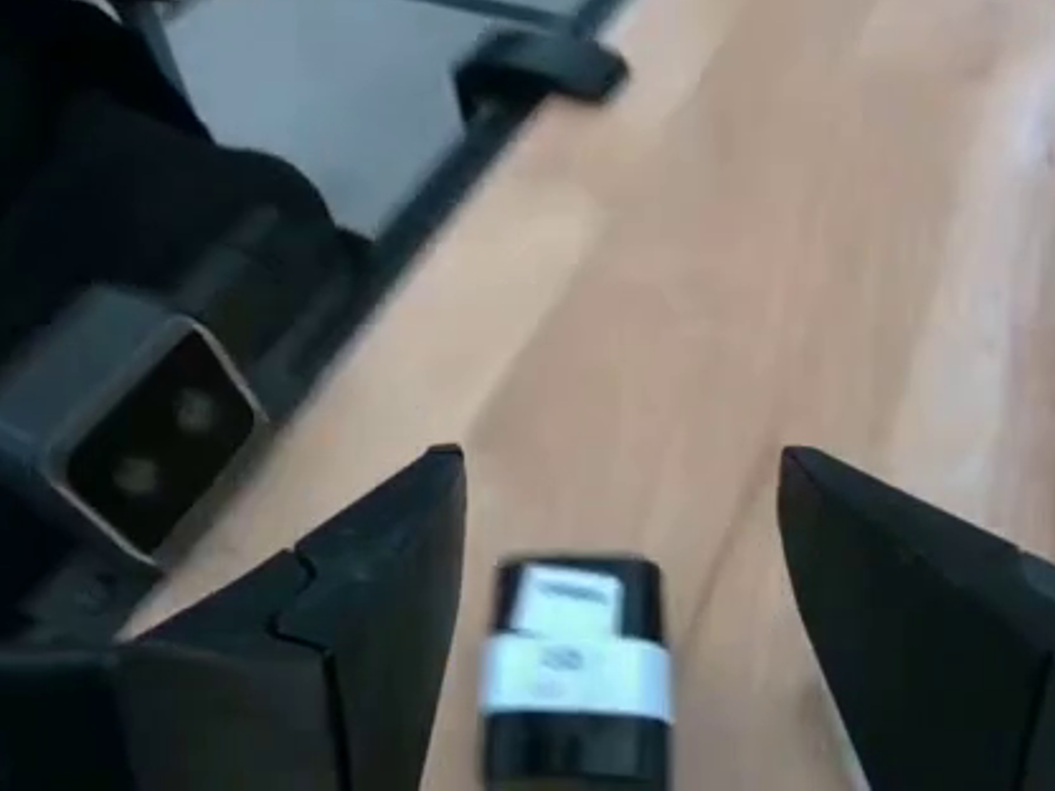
<question>The white label at (546, 675) width?</question>
<answer>1.2 cm.</answer>
<question>Give me the longest visible dimension of the white label at (546, 675).</question>
<answer>3.1 cm.</answer>
<question>i need the depth for the white label at (546, 675)</question>
<answer>13.7 cm.</answer>
